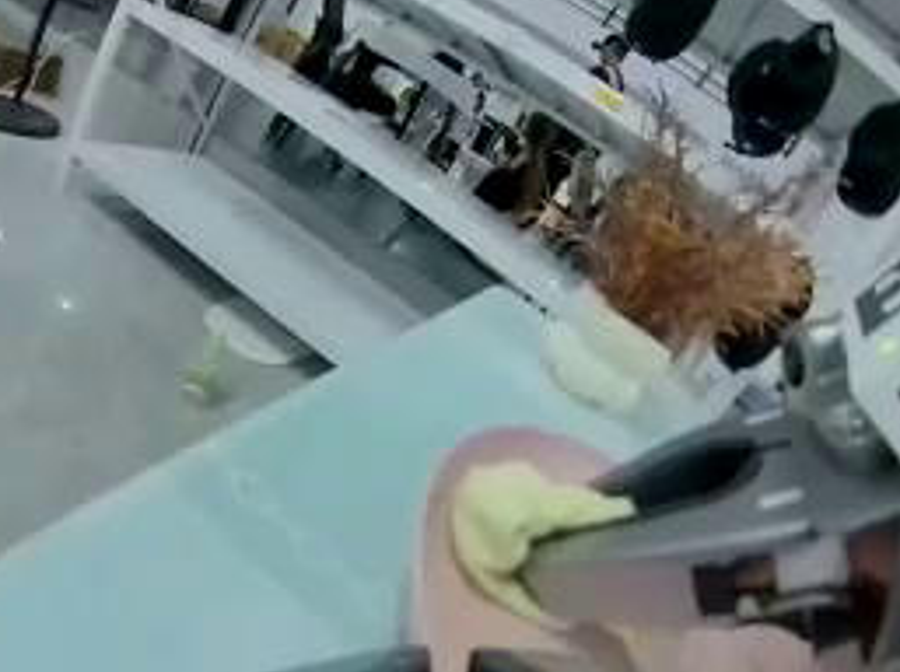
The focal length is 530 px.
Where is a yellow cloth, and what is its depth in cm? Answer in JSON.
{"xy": [509, 505], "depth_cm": 17.7}
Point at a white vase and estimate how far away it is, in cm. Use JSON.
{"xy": [604, 358], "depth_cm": 42.6}
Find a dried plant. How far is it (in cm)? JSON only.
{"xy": [695, 264], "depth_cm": 36.0}
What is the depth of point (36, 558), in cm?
10.7
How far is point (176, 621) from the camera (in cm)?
11.9
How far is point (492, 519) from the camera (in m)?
0.173
